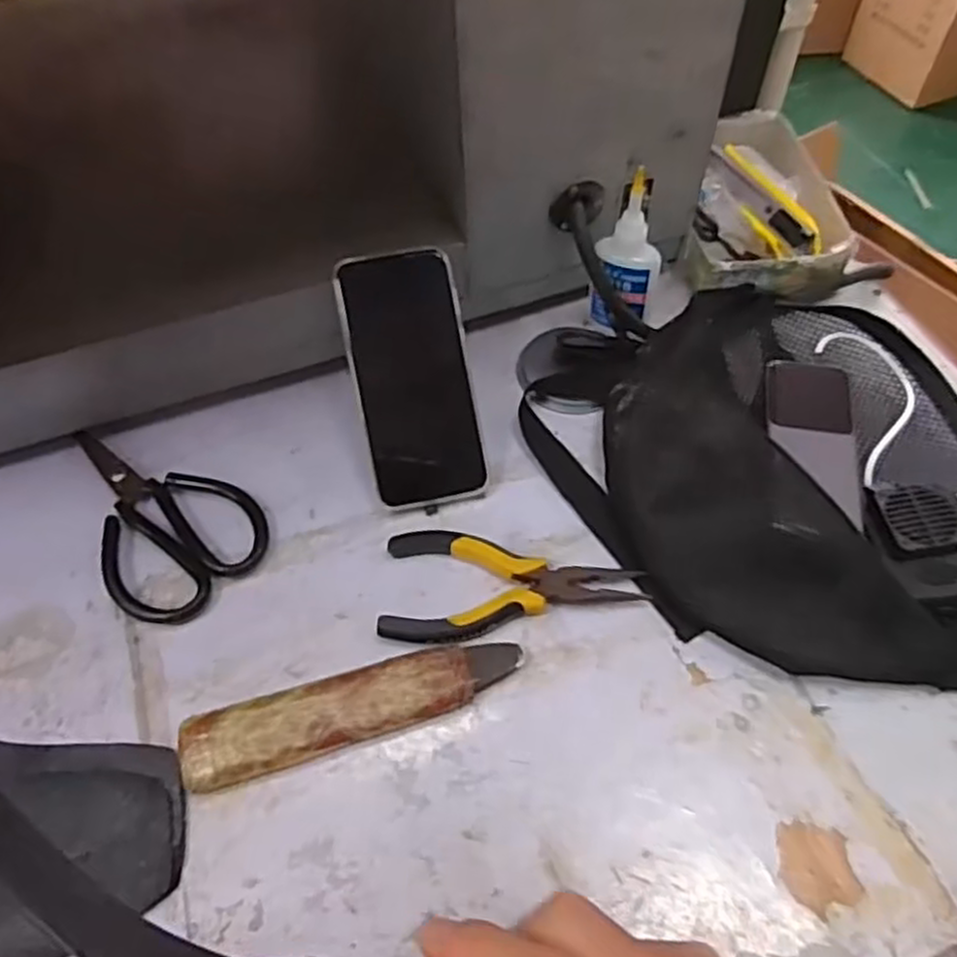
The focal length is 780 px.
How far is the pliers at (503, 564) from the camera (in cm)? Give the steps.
Edge pixels: (377, 632), (645, 596)
True size across the line of sight ≈ 16.1 cm
Size in the image = √((645 − 377)² + (632 − 596)²) = 270 px
Distance from the camera = focal length × true size ÷ size in the image = 780 × 16.1 ÷ 270 = 46.5 cm
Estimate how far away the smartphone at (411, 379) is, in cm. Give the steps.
Edge pixels: (386, 253), (433, 506)
True size across the line of sight ≈ 16.7 cm
Size in the image = √((433 − 386)² + (506 − 253)²) = 257 px
Distance from the camera = focal length × true size ÷ size in the image = 780 × 16.7 ÷ 257 = 50.7 cm
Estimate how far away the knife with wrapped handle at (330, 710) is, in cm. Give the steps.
Edge pixels: (179, 762), (523, 659)
True size across the line of sight ≈ 19.8 cm
Size in the image = √((523 − 179)² + (762 − 659)²) = 359 px
Distance from the camera = focal length × true size ÷ size in the image = 780 × 19.8 ÷ 359 = 43.0 cm
